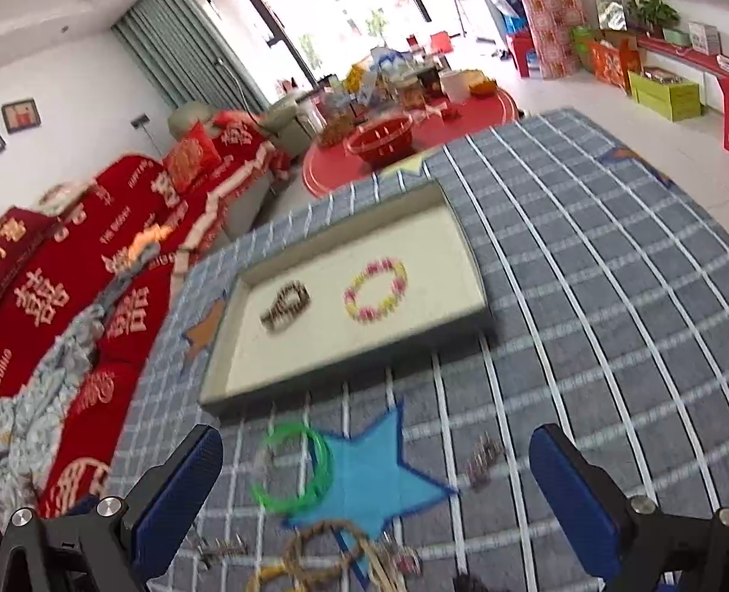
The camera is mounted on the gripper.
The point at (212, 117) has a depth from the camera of 2.542 m.
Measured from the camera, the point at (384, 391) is 0.278 m away.
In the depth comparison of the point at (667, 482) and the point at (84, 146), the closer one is the point at (667, 482).
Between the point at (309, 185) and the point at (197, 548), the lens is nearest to the point at (197, 548).
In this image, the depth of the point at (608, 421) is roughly 0.177 m.
